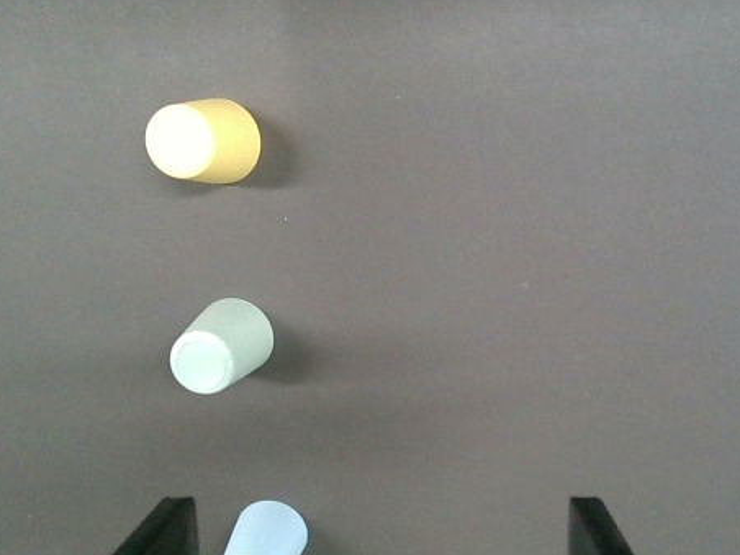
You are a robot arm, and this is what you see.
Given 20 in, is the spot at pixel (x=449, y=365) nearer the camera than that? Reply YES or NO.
NO
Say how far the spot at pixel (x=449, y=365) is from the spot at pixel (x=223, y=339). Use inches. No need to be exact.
8 in
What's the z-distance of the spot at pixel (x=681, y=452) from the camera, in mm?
592 mm
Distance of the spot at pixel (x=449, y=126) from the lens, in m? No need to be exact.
0.56 m
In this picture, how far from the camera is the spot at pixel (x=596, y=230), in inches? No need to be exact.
22 in
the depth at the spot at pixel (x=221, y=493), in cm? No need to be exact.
66 cm
